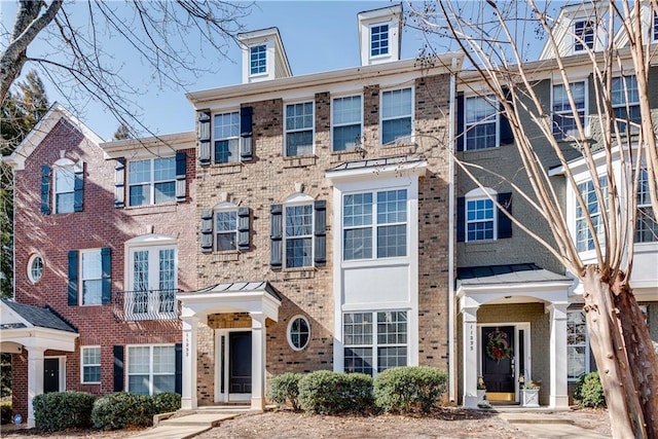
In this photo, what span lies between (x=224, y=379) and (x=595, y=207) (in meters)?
9.99

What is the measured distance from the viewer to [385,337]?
12.7m

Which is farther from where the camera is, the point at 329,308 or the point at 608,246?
the point at 329,308

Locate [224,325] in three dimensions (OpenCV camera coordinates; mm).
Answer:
(-2742, 2782, 14039)

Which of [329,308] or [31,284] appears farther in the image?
[31,284]

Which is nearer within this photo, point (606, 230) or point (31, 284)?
point (606, 230)

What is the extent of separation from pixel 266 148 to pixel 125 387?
7.65 m

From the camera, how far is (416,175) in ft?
41.4

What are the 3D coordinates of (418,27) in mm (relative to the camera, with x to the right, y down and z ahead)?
(668, -1427, 3967)

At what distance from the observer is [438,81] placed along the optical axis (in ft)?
42.8

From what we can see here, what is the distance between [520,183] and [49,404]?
12601 mm

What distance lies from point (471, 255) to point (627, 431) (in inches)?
433

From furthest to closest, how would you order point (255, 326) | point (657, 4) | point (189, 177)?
point (189, 177)
point (255, 326)
point (657, 4)

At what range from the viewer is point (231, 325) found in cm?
1399

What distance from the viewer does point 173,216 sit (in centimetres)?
1535

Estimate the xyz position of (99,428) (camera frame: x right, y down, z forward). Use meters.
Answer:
(-5.49, 4.99, 12.77)

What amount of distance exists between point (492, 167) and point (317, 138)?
4.48m

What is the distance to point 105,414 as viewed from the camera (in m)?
12.6

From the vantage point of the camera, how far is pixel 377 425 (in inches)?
394

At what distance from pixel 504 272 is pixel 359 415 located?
4629 mm

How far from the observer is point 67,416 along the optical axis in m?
13.0

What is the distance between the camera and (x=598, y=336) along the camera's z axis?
252 centimetres

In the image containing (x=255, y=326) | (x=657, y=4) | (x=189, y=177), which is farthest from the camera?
(x=189, y=177)
